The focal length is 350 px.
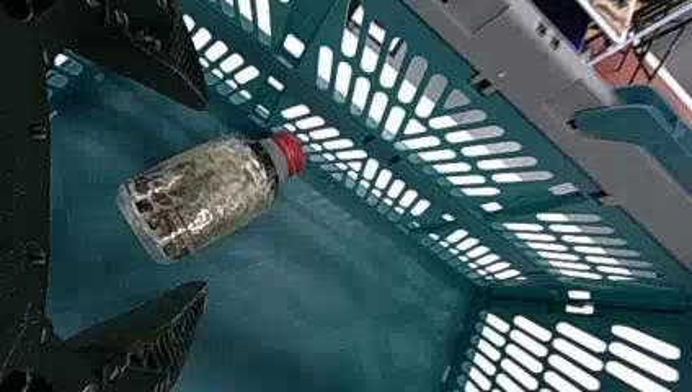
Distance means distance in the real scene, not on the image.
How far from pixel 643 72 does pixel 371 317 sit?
2.824 m

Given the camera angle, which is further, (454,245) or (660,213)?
(454,245)

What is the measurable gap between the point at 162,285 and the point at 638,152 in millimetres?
311

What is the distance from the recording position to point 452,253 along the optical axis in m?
0.353

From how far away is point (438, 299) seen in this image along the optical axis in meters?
0.372

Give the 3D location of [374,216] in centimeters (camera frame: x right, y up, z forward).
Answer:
(2.9, -2.2, 35.9)

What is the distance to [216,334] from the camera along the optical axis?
0.926 ft

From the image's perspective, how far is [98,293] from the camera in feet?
0.836

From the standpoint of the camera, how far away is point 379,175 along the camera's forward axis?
288mm

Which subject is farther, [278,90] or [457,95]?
[278,90]

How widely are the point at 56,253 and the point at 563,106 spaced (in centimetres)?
32.7

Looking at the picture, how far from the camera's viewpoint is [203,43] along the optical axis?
0.250 meters

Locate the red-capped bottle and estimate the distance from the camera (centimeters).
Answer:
[203,198], 22.1 centimeters

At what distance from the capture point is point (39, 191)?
93 mm

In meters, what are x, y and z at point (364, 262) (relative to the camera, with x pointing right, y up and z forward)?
(0.018, -0.066, 0.346)

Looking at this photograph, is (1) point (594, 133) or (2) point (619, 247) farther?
(2) point (619, 247)

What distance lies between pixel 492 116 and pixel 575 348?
8.14 inches

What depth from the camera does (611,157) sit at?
0.540 ft
